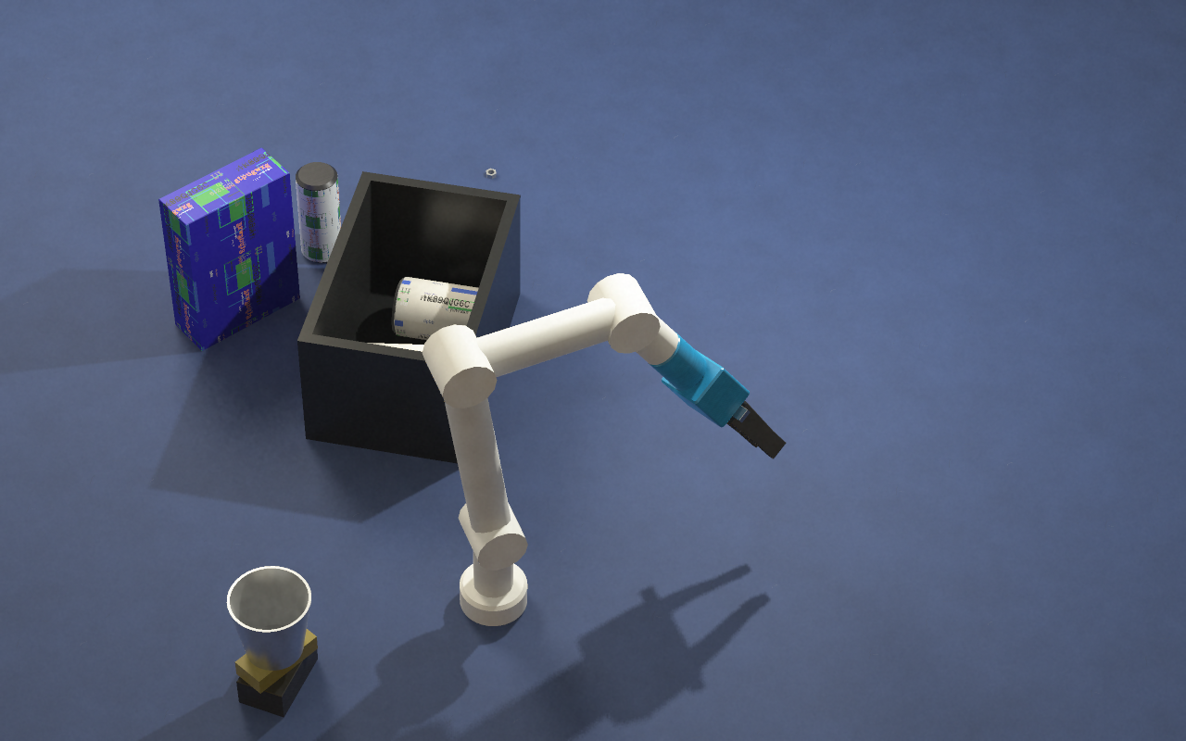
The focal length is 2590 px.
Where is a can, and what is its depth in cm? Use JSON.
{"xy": [430, 307], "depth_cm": 319.2}
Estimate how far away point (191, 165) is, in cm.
346.4
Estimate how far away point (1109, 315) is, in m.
3.306
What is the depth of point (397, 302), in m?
3.197
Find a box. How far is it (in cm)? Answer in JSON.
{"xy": [231, 248], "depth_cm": 314.9}
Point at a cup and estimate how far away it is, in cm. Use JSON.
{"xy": [271, 615], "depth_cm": 284.4}
